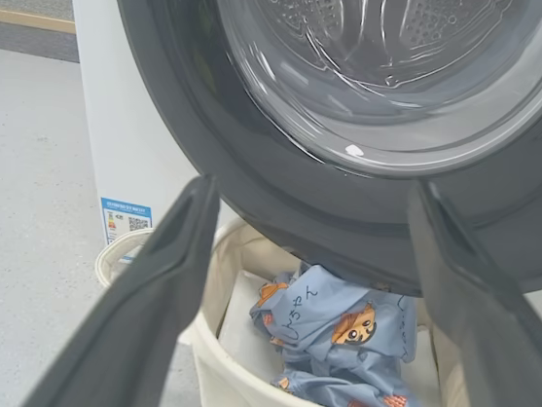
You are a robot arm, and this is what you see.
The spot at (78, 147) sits 100.4 cm from the camera.
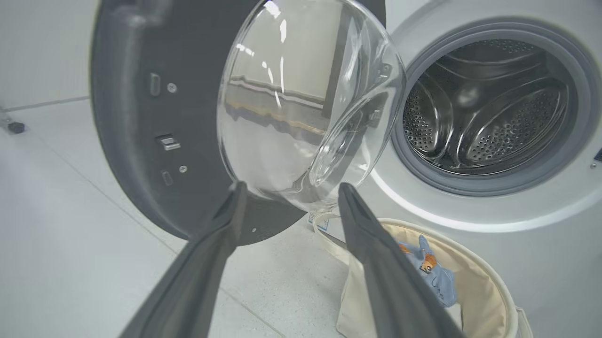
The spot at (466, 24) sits 40.1 cm from the camera.
